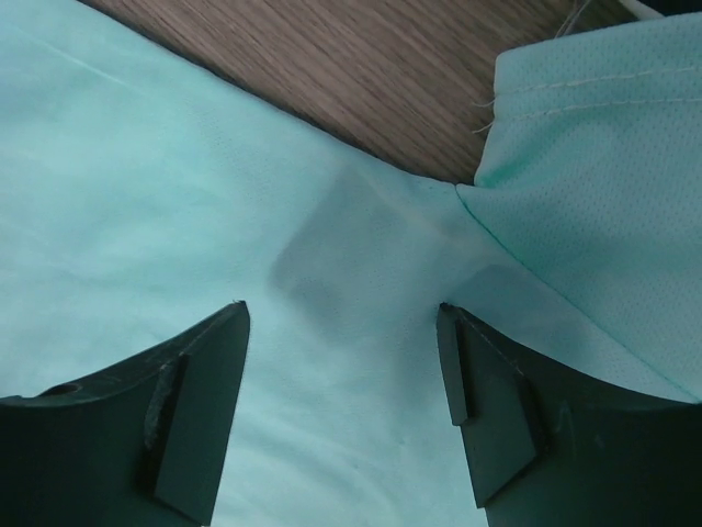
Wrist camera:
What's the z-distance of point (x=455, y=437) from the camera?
About 161 mm from the camera.
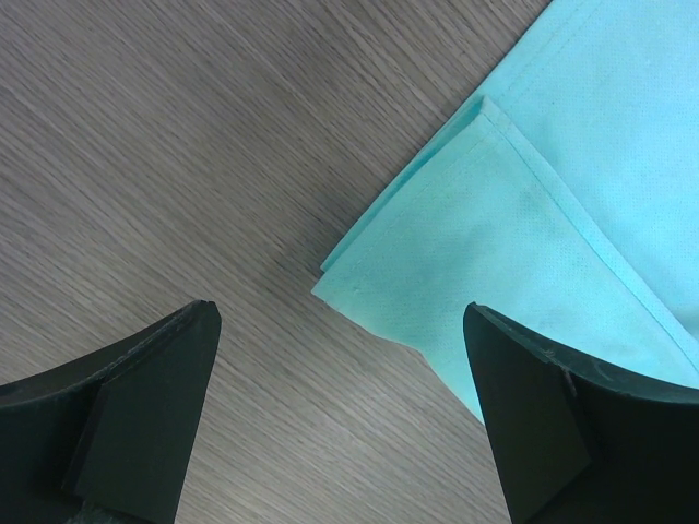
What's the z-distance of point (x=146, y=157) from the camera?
About 178 mm from the camera.
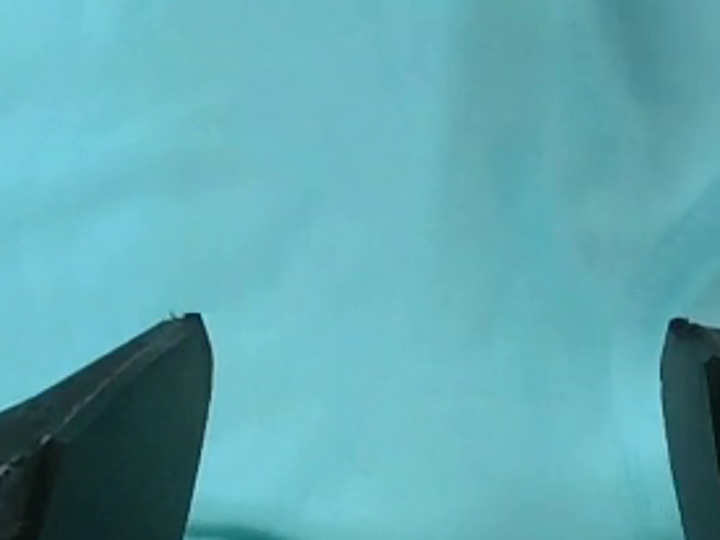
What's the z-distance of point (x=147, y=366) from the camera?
About 124 mm from the camera.
